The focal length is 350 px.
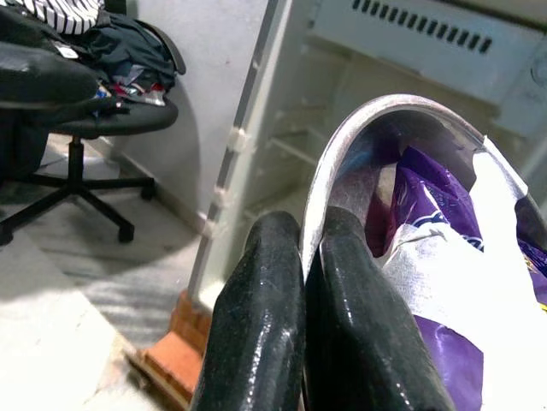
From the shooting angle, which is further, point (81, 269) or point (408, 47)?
point (81, 269)

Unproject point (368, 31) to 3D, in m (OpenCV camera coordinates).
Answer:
(0.149, -0.261, 0.531)

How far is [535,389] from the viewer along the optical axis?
9.7 cm

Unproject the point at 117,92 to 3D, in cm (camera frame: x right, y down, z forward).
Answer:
(-46.3, -32.3, 102.8)

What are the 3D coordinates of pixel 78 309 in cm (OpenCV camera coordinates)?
(-52.1, 29.2, 92.1)

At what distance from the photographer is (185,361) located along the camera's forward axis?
0.82 metres

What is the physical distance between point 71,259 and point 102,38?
65.8 cm

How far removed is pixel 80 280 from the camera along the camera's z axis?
992 mm

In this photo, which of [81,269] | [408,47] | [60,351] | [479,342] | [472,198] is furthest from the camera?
[81,269]

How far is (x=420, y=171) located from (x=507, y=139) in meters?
0.49

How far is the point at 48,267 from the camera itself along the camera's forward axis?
1.00m

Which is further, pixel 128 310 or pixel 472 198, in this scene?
pixel 128 310

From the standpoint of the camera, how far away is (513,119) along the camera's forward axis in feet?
1.52

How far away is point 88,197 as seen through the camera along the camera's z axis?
119.7 cm

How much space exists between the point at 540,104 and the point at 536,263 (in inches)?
16.04

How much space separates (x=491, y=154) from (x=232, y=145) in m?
0.50

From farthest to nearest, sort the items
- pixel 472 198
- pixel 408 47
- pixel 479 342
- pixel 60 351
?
1. pixel 60 351
2. pixel 408 47
3. pixel 472 198
4. pixel 479 342

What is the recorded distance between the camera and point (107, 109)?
3.146 feet

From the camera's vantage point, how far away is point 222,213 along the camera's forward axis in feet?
2.22

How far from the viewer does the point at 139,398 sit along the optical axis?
2.578 ft

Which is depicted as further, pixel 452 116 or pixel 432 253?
pixel 452 116

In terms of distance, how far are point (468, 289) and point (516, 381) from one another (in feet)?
0.09
